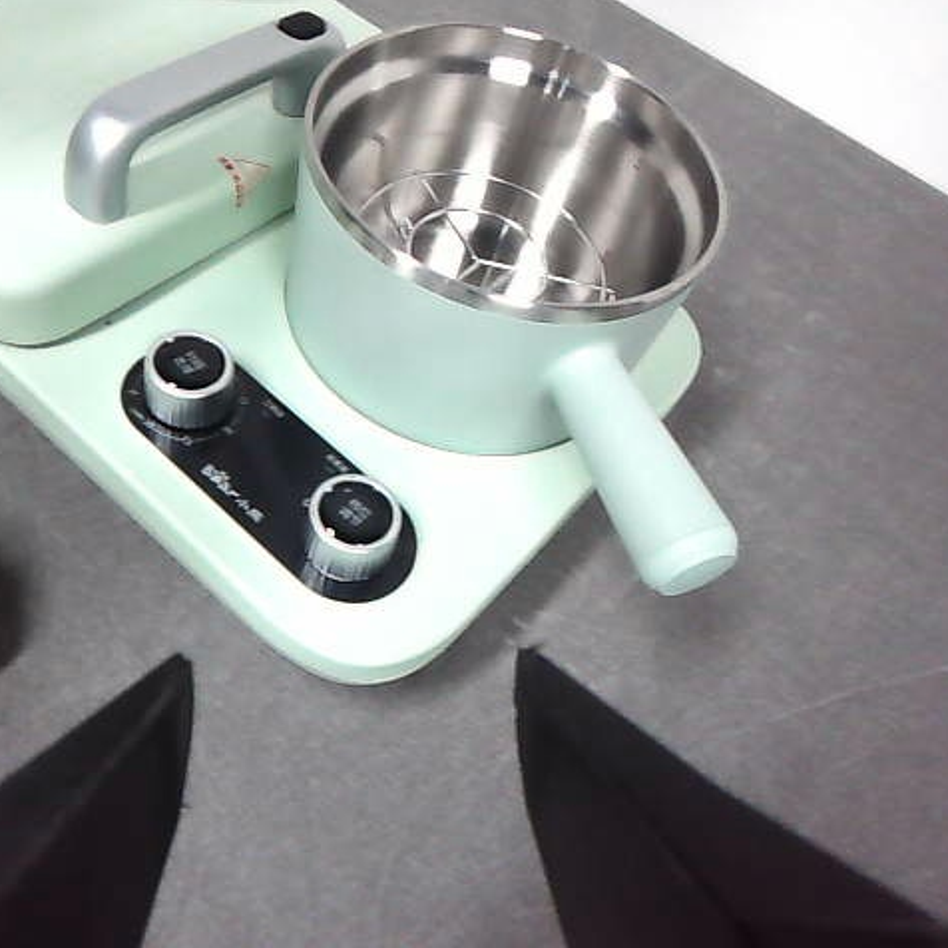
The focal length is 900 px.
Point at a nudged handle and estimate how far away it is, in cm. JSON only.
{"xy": [285, 52], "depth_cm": 36.3}
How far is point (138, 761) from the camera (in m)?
0.10
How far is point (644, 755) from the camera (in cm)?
9.2
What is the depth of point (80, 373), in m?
0.35
